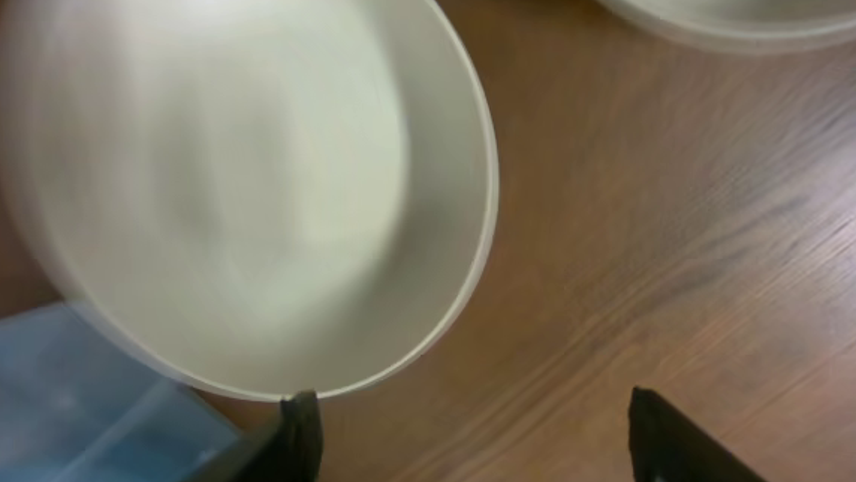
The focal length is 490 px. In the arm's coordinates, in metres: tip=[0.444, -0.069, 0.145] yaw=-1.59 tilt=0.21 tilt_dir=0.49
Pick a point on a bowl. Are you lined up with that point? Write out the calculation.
Bowl: at (250, 160)
Spot straight below the gripper: (496, 238)
Gap right in the picture ≈ -0.121 m
Gap up in the picture ≈ 0.036 m
Picture right, in the arm's axes = (cos(yaw), sin(yaw)) = (cos(-1.59), sin(-1.59)) = (-0.019, -1.000)
Picture up, in the arm's axes = (-sin(yaw), cos(yaw)) = (1.000, -0.019)
Move = gap right × picture right + gap up × picture up = -0.121 × (-0.019, -1.000) + 0.036 × (1.000, -0.019) = (0.038, 0.120) m
New position = tip + move = (0.444, -0.069) + (0.038, 0.120) = (0.482, 0.051) m
Length of the move = √(0.038² + 0.120²) = 0.126 m
Lined up (within 0.02 m)? 0.126 ≥ 0.02, so no
